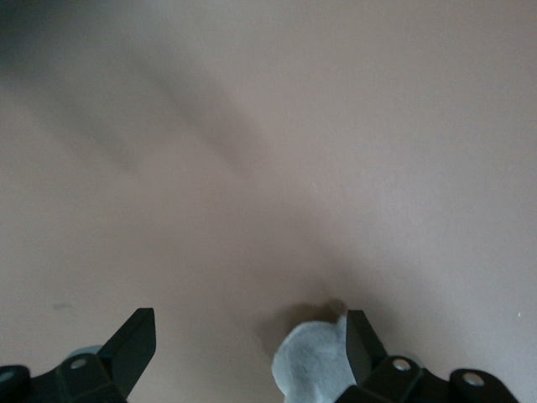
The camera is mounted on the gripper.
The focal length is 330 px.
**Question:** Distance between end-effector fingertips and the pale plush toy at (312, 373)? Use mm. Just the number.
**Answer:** 155

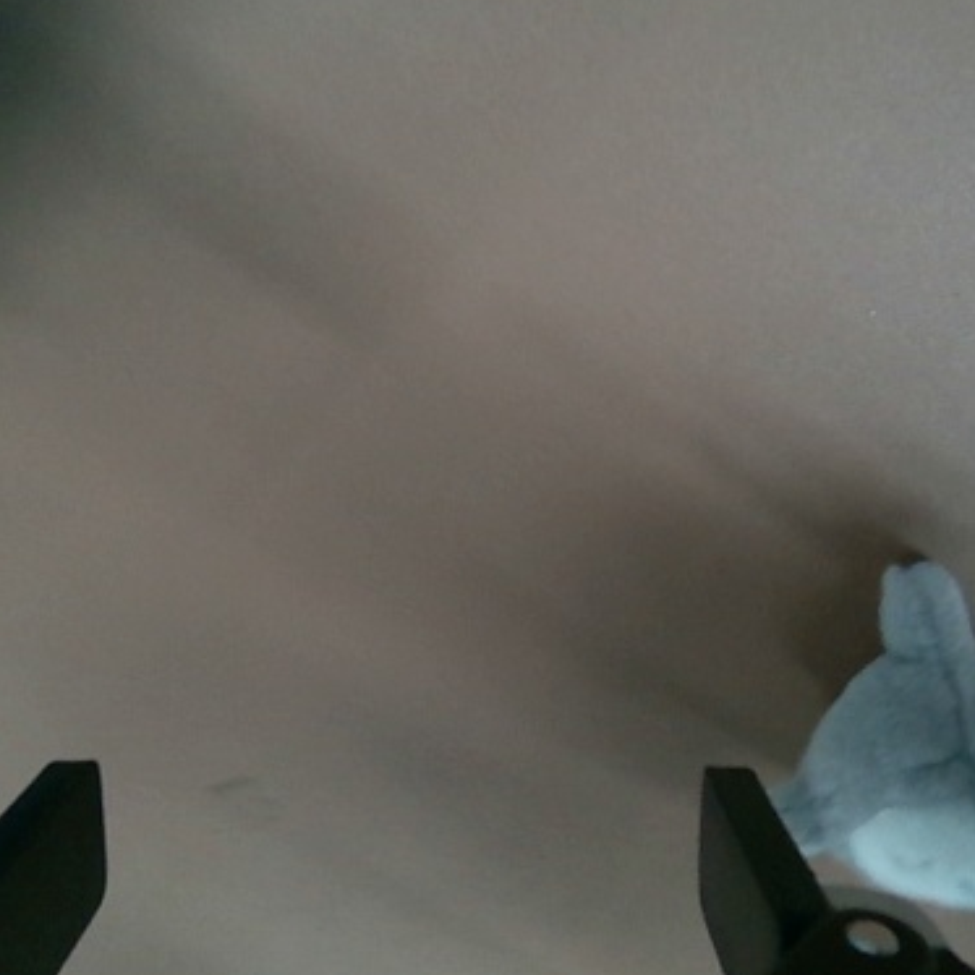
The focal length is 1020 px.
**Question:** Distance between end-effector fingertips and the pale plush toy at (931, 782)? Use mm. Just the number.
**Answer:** 207

